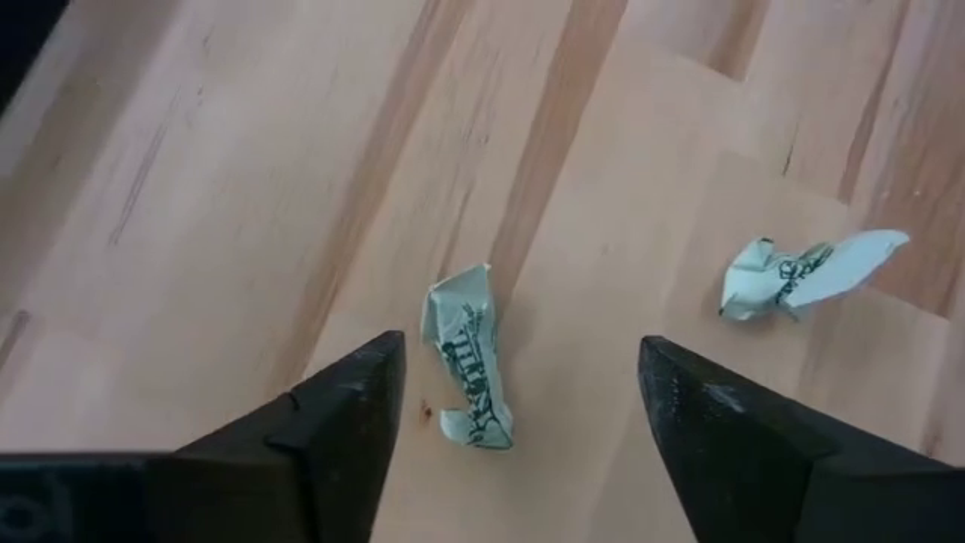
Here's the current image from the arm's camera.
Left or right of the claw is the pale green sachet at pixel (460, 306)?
left
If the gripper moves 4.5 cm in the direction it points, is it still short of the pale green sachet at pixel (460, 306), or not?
no
